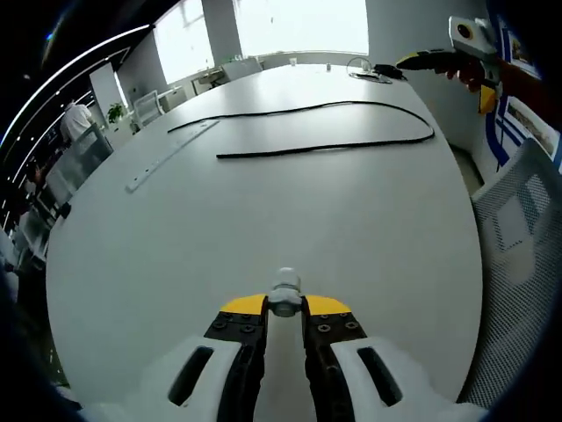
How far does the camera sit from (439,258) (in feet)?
0.455

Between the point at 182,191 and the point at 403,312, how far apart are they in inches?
12.51

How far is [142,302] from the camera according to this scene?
0.143 m

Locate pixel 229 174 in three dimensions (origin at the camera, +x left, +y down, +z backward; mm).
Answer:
(81, -57, -265)

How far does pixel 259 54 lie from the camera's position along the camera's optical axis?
198.7 centimetres

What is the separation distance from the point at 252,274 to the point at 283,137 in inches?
9.97

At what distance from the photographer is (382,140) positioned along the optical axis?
0.948 ft

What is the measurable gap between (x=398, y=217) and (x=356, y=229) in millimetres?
56

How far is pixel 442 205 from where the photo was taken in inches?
7.10

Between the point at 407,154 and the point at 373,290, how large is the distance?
24.6 centimetres

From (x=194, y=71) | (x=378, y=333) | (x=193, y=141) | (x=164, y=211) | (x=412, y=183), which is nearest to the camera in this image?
(x=378, y=333)

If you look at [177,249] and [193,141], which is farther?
[193,141]

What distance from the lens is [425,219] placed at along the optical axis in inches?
6.78

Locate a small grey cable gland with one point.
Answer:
(284, 292)

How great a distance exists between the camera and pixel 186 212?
0.737 feet

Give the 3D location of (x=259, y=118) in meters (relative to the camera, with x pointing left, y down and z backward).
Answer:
(0.059, -0.228, -0.406)

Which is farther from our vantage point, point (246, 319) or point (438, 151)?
point (438, 151)

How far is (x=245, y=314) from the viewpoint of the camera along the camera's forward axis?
0.272 ft
